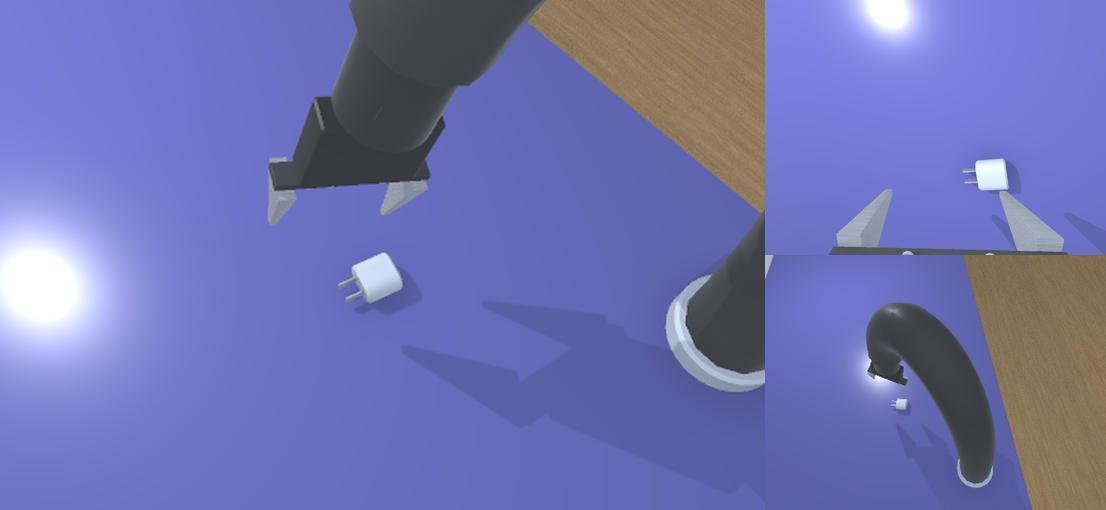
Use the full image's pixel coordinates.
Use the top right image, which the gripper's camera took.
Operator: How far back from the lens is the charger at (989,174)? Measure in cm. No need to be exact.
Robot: About 20 centimeters
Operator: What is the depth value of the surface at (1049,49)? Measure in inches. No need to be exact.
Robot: About 7 inches
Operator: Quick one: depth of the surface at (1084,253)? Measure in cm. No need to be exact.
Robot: About 21 centimeters
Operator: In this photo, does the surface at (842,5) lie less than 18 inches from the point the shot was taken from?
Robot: Yes
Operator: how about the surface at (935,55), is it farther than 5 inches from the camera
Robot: Yes
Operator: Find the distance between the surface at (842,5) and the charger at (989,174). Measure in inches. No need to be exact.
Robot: About 10 inches
